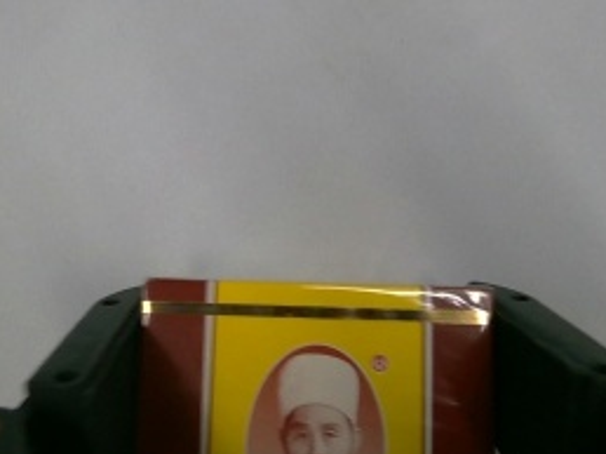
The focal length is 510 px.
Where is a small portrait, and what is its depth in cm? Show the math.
Location: (313, 438)
Opposite edges: (247, 451), (381, 451)
Apparent span = 381 - 247 = 134 px
True span ≈ 1.8 cm
Distance = focal length * true span / apparent span = 510 * 1.8 / 134 = 6.9 cm
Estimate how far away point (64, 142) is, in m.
0.112
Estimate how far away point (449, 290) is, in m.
0.073
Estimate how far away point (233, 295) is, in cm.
7.3
